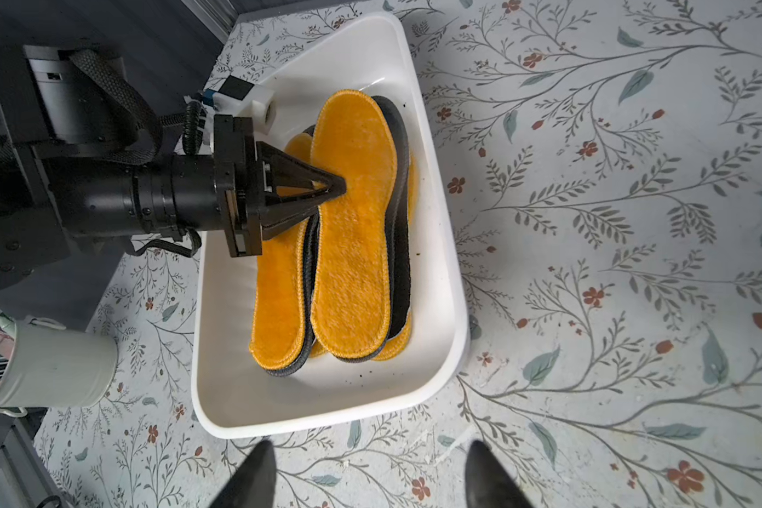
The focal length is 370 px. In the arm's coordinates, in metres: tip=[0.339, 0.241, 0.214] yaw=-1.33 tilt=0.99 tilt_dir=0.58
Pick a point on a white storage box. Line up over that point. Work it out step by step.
White storage box: pixel (245, 403)
Going straight down, the gripper lands at: (507, 450)
Error right in the image ~ -0.210 m
Error up in the image ~ 0.033 m
Image right, in the arm's axes = (cos(yaw), sin(yaw)) = (cos(-1.33), sin(-1.33)) = (0.238, -0.971)
Image up, in the arm's axes = (-sin(yaw), cos(yaw)) = (0.971, 0.238)
Move = error right * image right + error up * image up = -0.210 * (0.238, -0.971) + 0.033 * (0.971, 0.238) = (-0.018, 0.212) m
New position = tip + move = (0.339, 0.241) + (-0.018, 0.212) = (0.321, 0.453) m
Length of the move = sqrt((-0.018)**2 + 0.212**2) = 0.213 m
Already lined up (within 0.02 m)? 0.213 >= 0.02, so no
